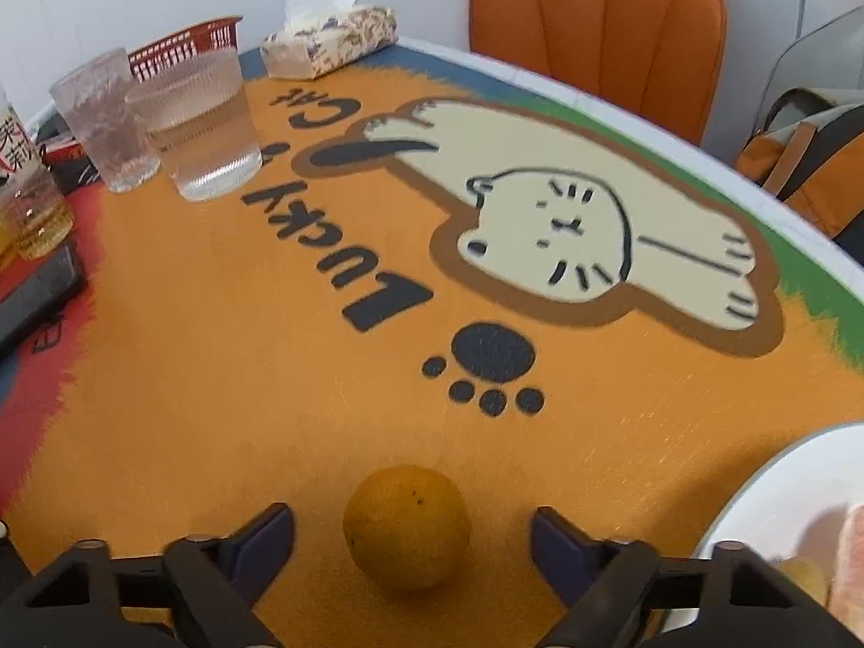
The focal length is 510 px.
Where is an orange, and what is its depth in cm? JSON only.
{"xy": [404, 520], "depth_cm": 14.2}
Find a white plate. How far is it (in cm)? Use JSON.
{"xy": [790, 508], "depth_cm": 12.5}
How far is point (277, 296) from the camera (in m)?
0.259
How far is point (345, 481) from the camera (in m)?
0.191
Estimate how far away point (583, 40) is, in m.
0.735
